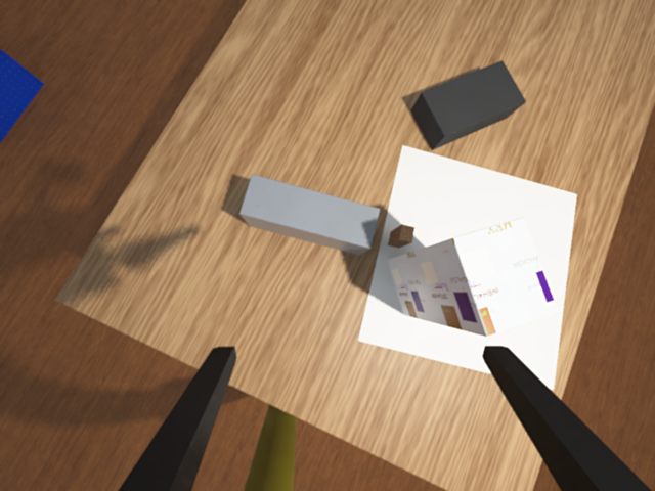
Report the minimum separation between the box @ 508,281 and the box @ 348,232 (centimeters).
4.4
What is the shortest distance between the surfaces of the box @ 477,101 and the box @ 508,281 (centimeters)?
16.7
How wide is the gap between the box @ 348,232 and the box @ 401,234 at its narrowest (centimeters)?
4.0
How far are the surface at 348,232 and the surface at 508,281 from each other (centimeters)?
18.9
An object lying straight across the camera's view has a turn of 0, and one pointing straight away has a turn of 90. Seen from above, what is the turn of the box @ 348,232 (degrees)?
14
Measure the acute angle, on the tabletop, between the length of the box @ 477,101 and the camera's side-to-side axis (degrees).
25
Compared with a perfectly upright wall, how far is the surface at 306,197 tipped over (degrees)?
90
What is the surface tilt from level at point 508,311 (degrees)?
0
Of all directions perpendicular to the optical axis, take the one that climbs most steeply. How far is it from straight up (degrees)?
81
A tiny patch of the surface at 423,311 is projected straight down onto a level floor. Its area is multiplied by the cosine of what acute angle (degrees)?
90
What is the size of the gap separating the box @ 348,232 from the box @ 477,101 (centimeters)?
16.8
